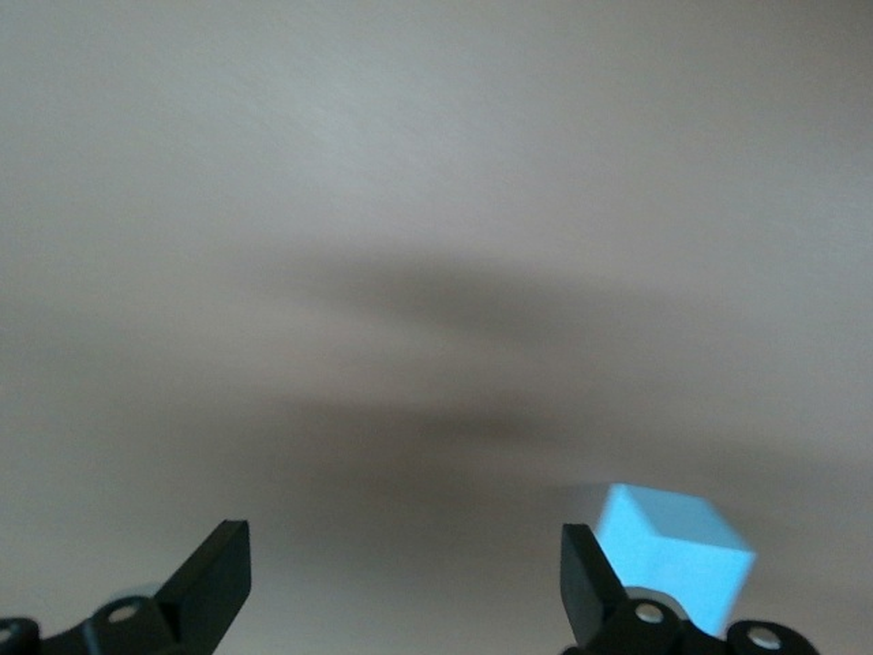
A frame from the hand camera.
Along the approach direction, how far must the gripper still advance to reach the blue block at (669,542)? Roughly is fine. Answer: The gripper's remaining advance to be level with the blue block at (669,542) is 12 cm.
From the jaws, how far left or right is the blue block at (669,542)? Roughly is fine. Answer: To be in line with the blue block at (669,542), the fingertips should slide 13 cm to the right.
